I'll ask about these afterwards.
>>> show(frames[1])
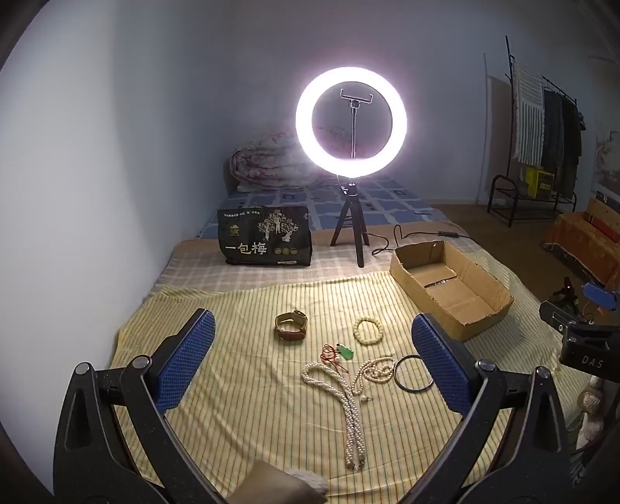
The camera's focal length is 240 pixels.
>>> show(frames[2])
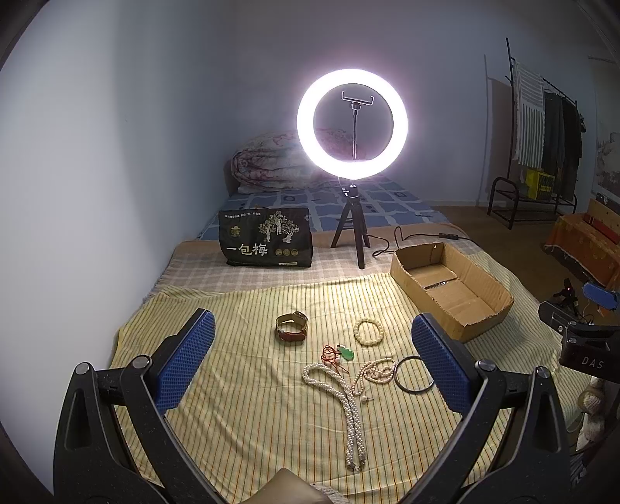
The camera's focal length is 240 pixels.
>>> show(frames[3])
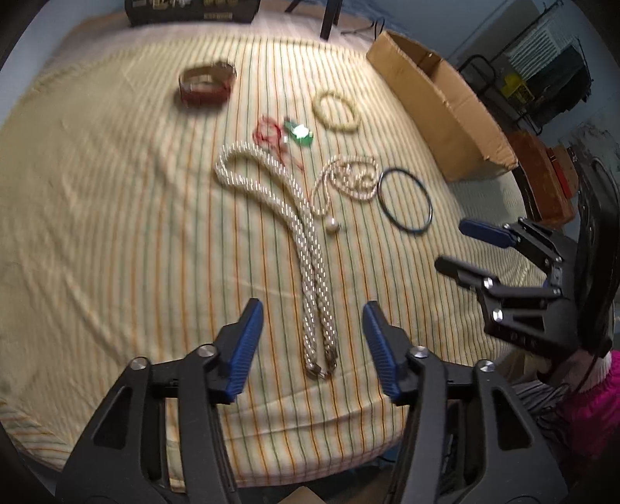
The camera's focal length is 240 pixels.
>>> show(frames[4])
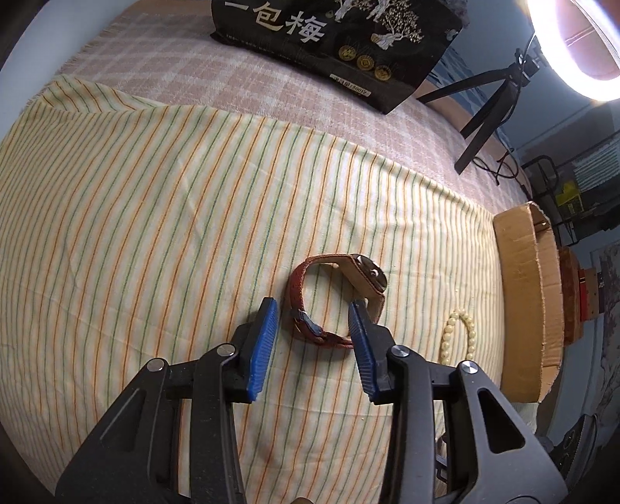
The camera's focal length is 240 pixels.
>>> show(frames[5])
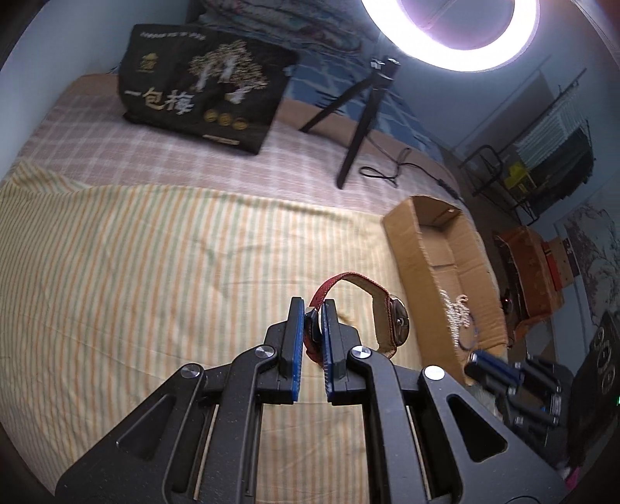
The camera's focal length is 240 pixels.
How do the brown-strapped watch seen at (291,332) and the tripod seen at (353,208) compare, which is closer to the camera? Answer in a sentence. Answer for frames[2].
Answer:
It looks like the brown-strapped watch is nearer.
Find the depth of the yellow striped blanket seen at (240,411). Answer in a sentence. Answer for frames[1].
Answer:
It's roughly 26.9 cm from the lens.
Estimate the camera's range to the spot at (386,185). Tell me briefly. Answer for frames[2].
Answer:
Around 136.5 cm.
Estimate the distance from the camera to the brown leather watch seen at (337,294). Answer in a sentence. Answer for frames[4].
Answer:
It's 15.0 cm away.
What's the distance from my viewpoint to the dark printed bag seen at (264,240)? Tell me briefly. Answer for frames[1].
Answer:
Somewhere near 58.2 cm.
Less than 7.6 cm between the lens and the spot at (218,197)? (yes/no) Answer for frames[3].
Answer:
no
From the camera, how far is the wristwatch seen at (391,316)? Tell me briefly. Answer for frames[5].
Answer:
12.5 cm.
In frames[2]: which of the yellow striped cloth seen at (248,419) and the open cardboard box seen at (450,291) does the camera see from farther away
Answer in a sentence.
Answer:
The open cardboard box is the more distant one.
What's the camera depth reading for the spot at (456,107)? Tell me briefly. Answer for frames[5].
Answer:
Around 142.7 cm.
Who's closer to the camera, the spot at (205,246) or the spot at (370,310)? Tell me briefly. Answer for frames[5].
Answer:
Should be the spot at (205,246).
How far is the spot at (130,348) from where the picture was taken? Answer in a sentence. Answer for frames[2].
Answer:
The camera is 33.7 cm from the spot at (130,348).
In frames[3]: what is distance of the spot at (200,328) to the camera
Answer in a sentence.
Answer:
It's 13.4 cm away.
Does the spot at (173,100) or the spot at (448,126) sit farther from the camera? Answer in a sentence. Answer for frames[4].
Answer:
The spot at (448,126) sits farther back.
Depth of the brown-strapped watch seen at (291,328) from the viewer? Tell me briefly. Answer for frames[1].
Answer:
41.9 cm.
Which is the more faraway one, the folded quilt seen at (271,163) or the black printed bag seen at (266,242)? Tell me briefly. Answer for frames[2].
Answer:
the folded quilt
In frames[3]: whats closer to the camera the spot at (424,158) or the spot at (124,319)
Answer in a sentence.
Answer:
The spot at (124,319) is nearer the lens.
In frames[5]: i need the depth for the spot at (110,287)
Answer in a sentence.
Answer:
That's 15.6 cm.
